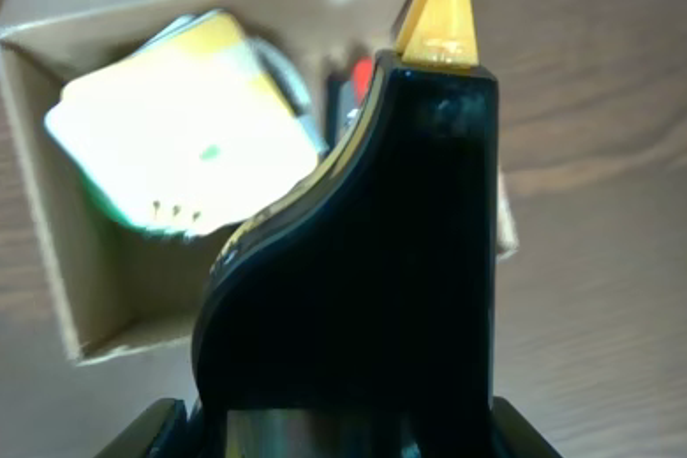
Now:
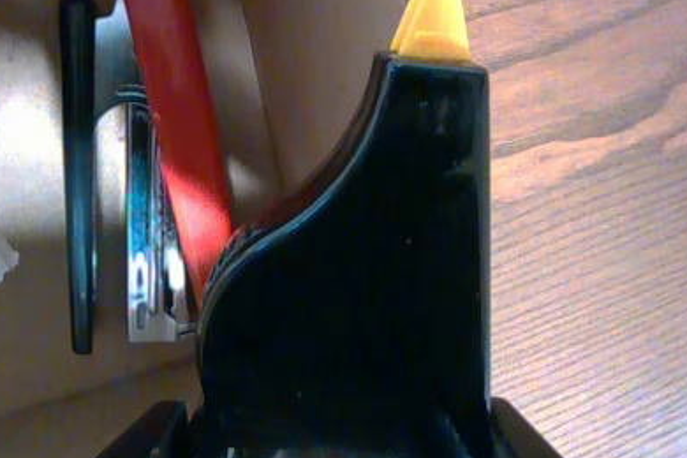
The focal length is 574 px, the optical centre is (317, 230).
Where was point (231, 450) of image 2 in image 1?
moved
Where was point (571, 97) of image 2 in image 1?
[596, 131]
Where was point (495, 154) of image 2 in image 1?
[547, 162]
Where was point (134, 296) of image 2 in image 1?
hidden
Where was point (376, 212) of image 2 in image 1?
moved
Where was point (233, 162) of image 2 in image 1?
hidden
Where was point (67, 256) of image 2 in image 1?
hidden
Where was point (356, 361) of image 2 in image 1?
moved
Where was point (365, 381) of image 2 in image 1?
moved
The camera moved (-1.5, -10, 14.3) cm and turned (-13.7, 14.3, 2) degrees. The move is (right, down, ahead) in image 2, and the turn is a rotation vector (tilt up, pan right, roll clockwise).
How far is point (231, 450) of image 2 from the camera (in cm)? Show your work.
Same point in image 1: it moved, so can't triangulate
Depth by eye: about 7.3 cm
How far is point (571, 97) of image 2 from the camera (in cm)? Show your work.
Same point in image 1: (596, 131)
Lens distortion: small
Corrected for the turn = (596, 131) rotated by (13.7, -14.3, -2) degrees = (442, -12)
Shift in x = 442 - 571 = -129 px
Pixels from centre = 442 - 317 = 125 px
Depth = (focal length * move right - pixels from centre * move ahead) / shift = (574 * (-1.5) - 125 * 14.3) / (-129) = (-861 - 1787.5) / (-129) = -2648.5 / (-129) = 20.5 cm
